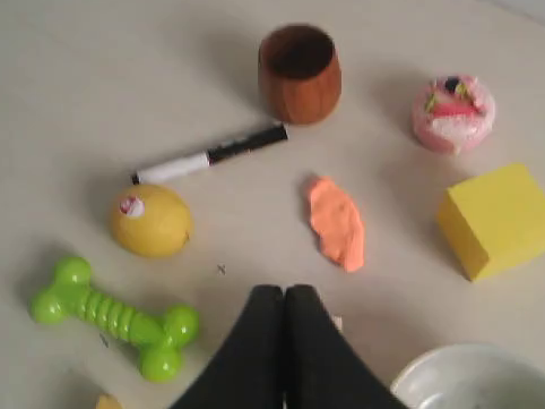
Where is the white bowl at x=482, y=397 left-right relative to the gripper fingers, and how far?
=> Right: 14.0 centimeters.
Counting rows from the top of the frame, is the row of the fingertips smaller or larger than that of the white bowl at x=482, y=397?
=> Smaller.
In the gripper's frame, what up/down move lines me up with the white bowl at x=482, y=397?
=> Down: 20.5 centimeters.
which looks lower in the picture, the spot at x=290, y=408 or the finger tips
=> The spot at x=290, y=408.
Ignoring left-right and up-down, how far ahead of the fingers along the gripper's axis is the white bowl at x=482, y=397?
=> 20.4 centimeters.
